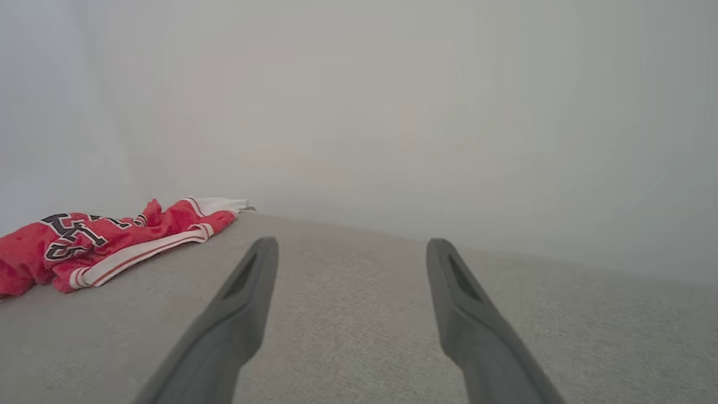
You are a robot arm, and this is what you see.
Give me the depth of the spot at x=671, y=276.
495 mm
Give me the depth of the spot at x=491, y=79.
499 mm
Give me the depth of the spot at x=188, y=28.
696 mm
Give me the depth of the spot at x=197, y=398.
61 mm
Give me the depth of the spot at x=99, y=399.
272 mm
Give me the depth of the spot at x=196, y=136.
814 mm
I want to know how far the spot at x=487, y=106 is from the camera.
515 mm
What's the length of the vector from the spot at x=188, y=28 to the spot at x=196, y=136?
218 mm
